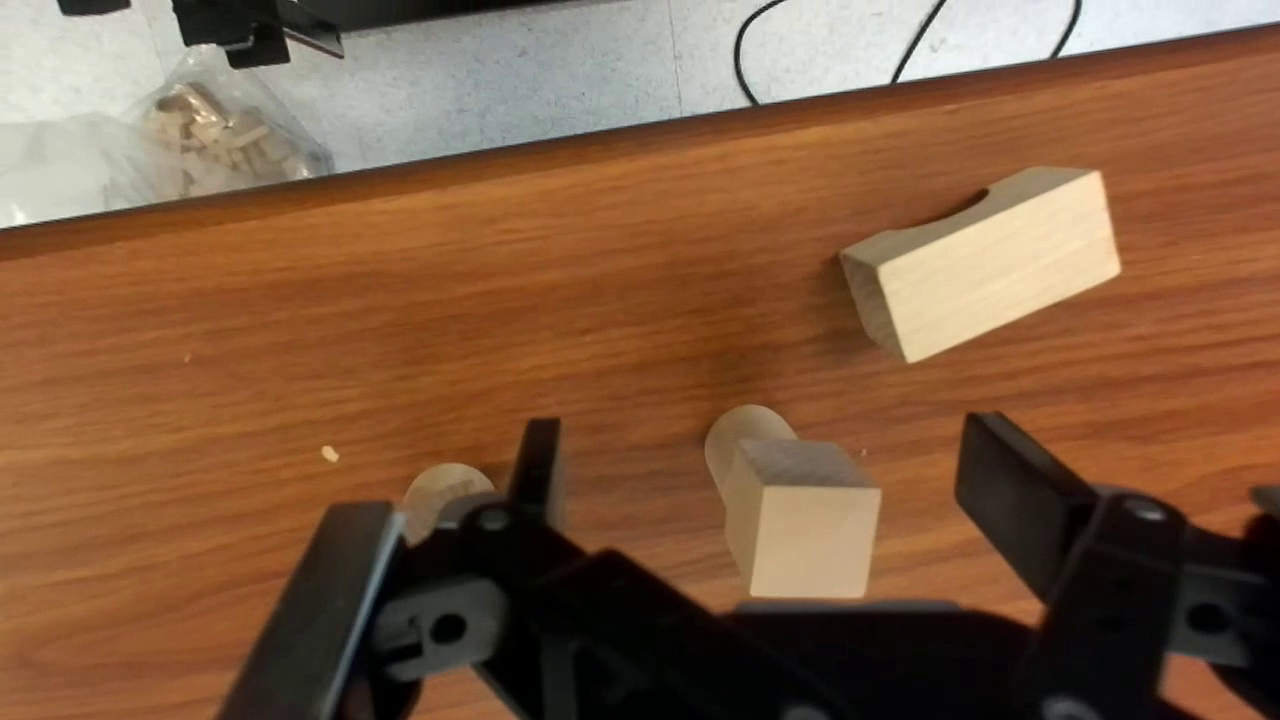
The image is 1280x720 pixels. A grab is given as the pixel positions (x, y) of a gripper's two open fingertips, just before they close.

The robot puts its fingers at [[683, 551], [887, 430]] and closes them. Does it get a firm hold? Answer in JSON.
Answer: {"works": true}

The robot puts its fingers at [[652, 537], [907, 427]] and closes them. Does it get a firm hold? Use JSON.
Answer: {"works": true}

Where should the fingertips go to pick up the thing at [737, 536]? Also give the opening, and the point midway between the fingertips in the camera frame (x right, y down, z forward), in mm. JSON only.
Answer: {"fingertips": [[701, 576], [867, 392]], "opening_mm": 68, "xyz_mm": [38, 33, 197]}

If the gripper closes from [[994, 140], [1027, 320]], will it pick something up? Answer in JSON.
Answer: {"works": true}

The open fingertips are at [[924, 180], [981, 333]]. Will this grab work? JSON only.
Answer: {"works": true}

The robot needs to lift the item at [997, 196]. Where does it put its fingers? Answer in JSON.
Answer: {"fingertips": [[931, 171], [982, 338]]}

